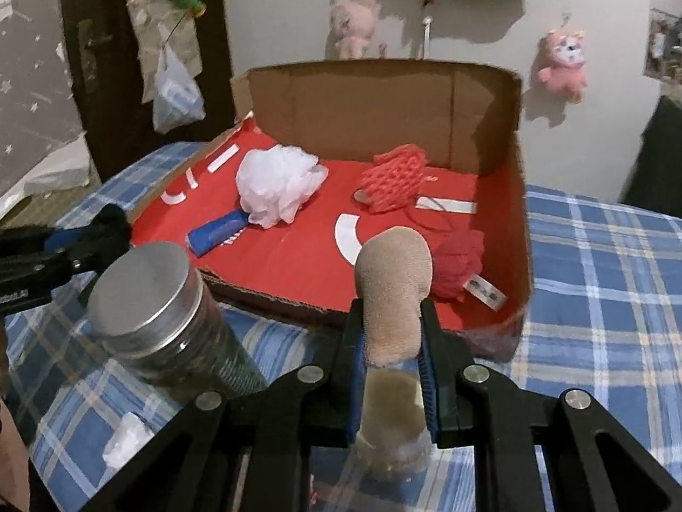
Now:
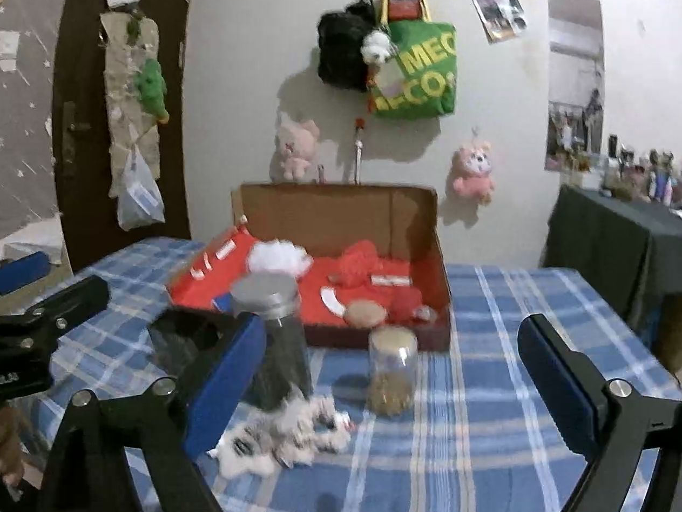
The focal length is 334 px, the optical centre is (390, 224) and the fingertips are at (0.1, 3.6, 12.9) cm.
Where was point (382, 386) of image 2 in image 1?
[367, 458]
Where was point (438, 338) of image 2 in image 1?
[496, 345]
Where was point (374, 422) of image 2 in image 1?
[355, 489]
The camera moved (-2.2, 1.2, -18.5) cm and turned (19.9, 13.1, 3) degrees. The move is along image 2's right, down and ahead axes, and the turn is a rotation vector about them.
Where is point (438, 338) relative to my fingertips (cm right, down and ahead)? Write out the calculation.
In image 1: (496, 345)
Lens distortion: large, but it mostly cancels out here
Corrected for the turn = (496, 345) rotated by (-19.9, -13.1, -3) degrees = (439, 486)
Parallax in y = 486 − 338 = 148 px
Pixels from centre = 486 − 224 = 262 px
Depth = (focal length × move down − pixels from centre × move ahead) ÷ parallax = (334 × 1.2 − 262 × (-18.5)) ÷ 148 = (400.8 − (-4847)) ÷ 148 = 5247.8 ÷ 148 = 35.5 cm
Right of the camera ≈ 5.4 cm
Down from the camera ≈ 12.7 cm
Offset = (right, down, depth) − fingertips = (5.4, 12.7, 35.5) − (0.1, 3.6, 12.9) = (5.3, 9.1, 22.6) cm
Between the fingers? no
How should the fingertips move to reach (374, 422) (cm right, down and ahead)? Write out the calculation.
In image 1: (355, 489)
Lens distortion: too large to triangulate
Depth by eye ≈ 26.2 cm
Right of the camera ≈ -1.4 cm
Down from the camera ≈ 17.8 cm
Offset = (right, down, depth) − fingertips = (-1.4, 17.8, 26.2) − (0.1, 3.6, 12.9) = (-1.5, 14.2, 13.3) cm
Between the fingers? no
